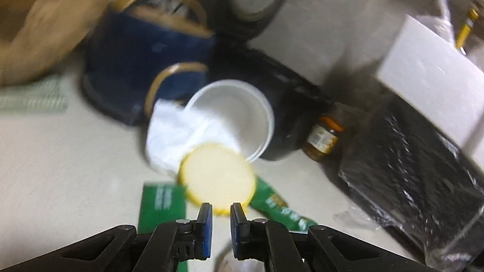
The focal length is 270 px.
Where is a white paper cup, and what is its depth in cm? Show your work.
Location: (242, 107)
Edges: (206, 86), (270, 139)
Apparent span = √((270 − 206)² + (139 − 86)²) = 83 px
Real span ≈ 13.6 cm
Distance from the camera = focal length × real span ÷ apparent span = 270 × 13.6 ÷ 83 = 44.2 cm
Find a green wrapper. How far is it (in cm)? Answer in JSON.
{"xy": [266, 201], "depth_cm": 38.7}
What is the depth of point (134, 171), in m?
0.36
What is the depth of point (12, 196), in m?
0.22
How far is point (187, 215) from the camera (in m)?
0.33
